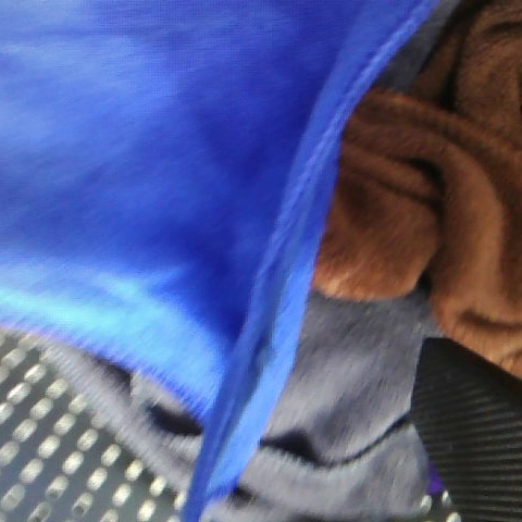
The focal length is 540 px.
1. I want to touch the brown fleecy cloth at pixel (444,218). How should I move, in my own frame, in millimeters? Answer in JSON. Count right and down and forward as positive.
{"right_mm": 65, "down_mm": -26, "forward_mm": 34}
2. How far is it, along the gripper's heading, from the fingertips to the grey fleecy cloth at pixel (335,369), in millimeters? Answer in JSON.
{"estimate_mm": 34}
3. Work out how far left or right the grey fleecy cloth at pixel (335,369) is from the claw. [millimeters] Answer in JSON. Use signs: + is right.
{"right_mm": 40}
